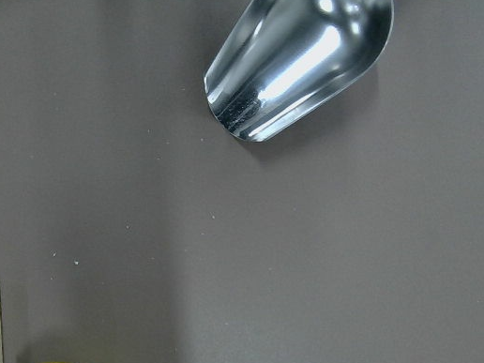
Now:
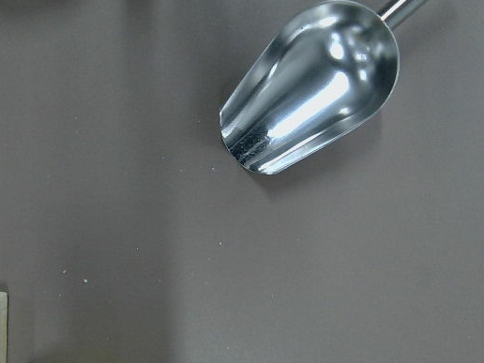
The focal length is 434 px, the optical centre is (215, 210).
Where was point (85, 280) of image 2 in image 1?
[76, 262]
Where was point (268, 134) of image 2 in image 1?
[258, 97]
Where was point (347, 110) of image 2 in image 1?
[340, 66]
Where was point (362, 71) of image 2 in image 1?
[354, 24]
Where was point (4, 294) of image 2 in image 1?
out of view
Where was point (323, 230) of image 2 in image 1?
[320, 197]
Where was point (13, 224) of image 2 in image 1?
out of view
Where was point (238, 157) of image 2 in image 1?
[227, 125]
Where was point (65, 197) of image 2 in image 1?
[49, 177]
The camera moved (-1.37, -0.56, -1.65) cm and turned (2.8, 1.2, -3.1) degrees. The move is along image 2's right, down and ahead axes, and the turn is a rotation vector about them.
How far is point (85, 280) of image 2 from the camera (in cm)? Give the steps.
Same point in image 1: (76, 262)
Lens distortion: small
Corrected for the turn = (76, 262) rotated by (-2.8, -1.2, 3.1) degrees = (62, 276)
Disparity in x = 62 − 85 = -23 px
Pixels from centre = 62 − 215 = -153 px
Depth = (focal length × move right − pixels from centre × move ahead) ÷ disparity = (434 × (-1.37) − (-153) × (-1.65)) ÷ (-23) = (-594.58 − 252.45) ÷ (-23) = -847.03 ÷ (-23) = 36.8 cm
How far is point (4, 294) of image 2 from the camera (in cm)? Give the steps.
Same point in image 1: out of view, so can't triangulate
Estimated depth ≈ 36.4 cm
